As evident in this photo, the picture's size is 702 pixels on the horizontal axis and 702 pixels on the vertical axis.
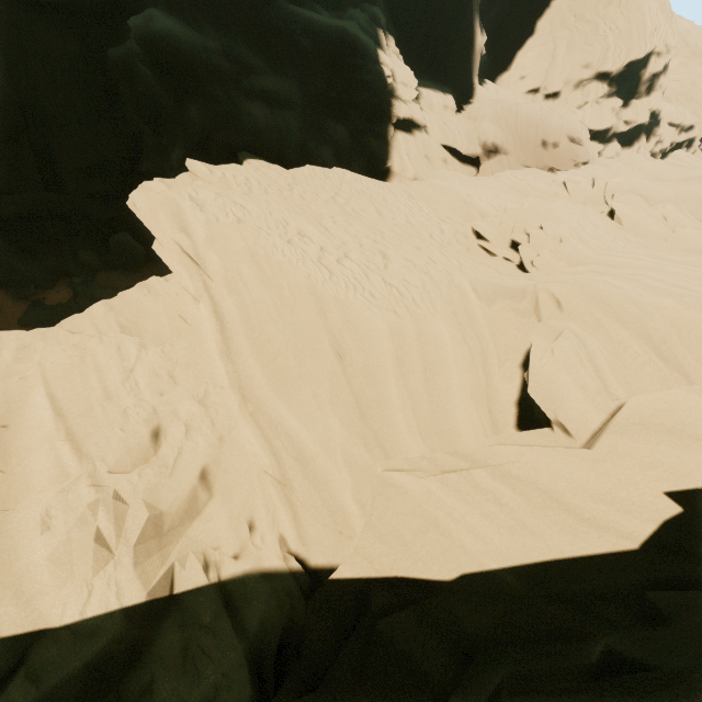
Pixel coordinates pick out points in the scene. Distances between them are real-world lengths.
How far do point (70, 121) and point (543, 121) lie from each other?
33979mm

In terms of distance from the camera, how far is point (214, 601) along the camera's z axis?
5145mm

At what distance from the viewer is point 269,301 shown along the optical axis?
7188 millimetres

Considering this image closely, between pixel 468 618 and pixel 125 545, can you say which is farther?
pixel 125 545

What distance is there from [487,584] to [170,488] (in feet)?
15.3

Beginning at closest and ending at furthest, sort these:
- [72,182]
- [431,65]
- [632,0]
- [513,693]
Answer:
[513,693] < [72,182] < [431,65] < [632,0]

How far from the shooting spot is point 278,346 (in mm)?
6977

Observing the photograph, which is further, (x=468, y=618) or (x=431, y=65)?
(x=431, y=65)

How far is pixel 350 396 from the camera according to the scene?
724 centimetres

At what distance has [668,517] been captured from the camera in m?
4.13

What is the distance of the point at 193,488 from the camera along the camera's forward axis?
18.8 feet

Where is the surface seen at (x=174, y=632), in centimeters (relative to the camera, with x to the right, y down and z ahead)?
(-239, 382, 477)

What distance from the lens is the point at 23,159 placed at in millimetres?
14133

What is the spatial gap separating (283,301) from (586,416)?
19.5 ft

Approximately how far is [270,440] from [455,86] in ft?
118

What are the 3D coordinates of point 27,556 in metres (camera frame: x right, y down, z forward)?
(-3.97, 2.53, 4.32)

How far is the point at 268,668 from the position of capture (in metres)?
5.10

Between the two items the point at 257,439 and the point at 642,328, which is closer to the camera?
the point at 257,439

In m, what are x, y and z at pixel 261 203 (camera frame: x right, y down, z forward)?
(-2.35, -3.87, 9.21)

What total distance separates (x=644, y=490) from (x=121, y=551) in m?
6.96

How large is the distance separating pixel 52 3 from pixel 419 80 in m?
22.9

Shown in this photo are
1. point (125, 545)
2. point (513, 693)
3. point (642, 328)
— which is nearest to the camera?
point (513, 693)

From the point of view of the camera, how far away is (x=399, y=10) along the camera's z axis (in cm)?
2517
